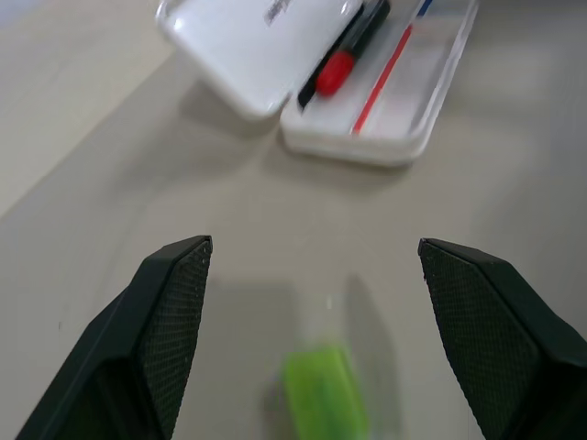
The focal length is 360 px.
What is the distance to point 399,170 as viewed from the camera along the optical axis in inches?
8.16

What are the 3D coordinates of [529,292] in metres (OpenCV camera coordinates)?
(0.045, 0.013, 0.067)

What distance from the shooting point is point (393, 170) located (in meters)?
0.209

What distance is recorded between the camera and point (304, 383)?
0.473 feet

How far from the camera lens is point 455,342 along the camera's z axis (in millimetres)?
82

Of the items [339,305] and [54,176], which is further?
[54,176]

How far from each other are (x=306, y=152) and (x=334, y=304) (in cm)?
10.6

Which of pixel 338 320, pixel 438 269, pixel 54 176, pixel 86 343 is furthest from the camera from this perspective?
pixel 54 176

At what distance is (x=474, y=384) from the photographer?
7.3 cm

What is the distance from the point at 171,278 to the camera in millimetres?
72

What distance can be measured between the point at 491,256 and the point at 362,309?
0.089 m

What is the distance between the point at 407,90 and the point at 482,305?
0.209 meters

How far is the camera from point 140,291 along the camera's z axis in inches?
2.67

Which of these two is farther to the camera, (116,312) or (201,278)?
(201,278)

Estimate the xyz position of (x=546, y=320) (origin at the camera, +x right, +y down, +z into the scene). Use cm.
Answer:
(4.4, 1.7, 6.2)

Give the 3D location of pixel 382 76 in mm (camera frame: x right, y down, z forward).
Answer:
(64, -102, 250)

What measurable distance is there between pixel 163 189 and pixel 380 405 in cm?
19.0

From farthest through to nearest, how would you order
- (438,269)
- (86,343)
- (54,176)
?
1. (54,176)
2. (438,269)
3. (86,343)

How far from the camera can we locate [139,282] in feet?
0.228

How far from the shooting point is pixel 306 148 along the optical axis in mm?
228

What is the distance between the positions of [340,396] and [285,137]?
0.509 feet

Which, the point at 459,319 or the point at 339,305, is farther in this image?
the point at 339,305
